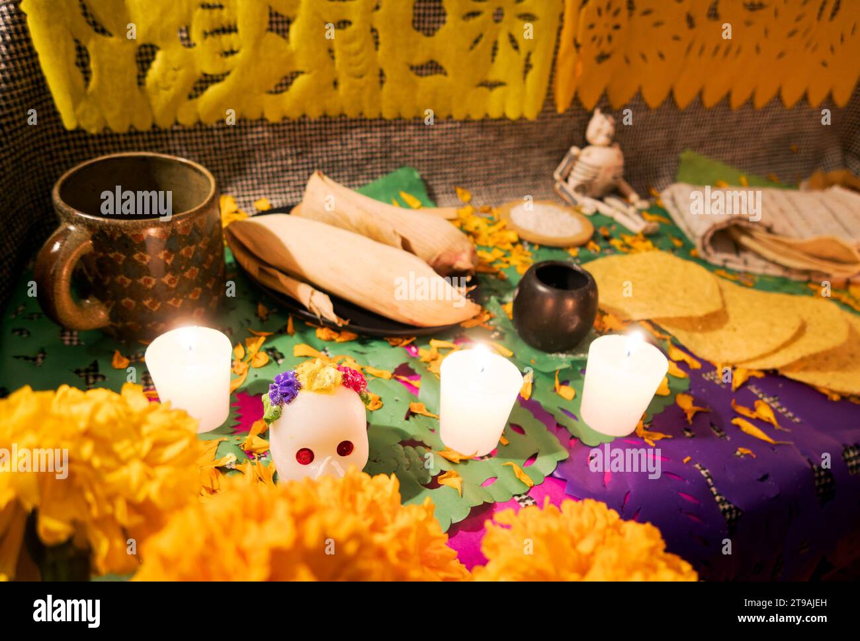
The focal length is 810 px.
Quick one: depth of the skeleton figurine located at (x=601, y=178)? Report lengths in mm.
Roughly 708 mm.
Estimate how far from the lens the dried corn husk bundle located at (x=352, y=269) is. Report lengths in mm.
Roughly 505 mm.
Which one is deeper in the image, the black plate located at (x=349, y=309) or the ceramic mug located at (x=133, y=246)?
The black plate.
